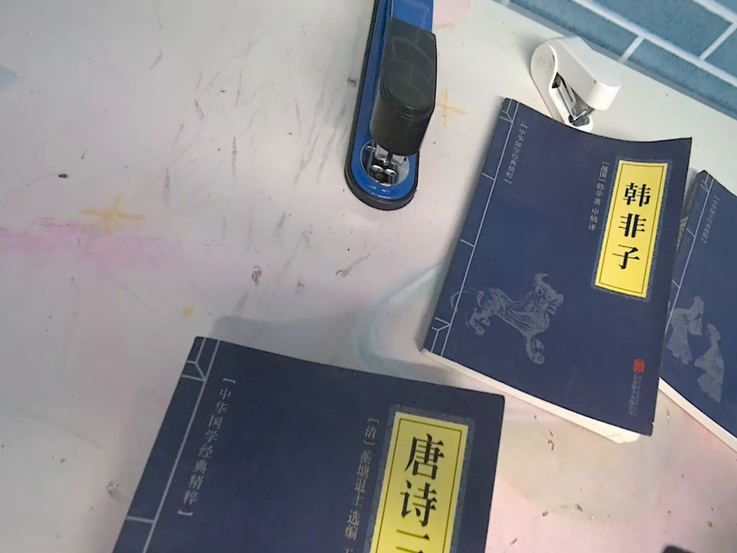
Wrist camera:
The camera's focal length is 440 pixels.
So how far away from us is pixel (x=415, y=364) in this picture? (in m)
0.223m.
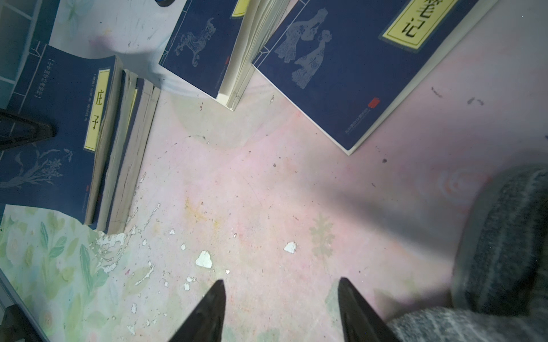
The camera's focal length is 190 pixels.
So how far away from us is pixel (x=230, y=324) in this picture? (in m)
0.193m.
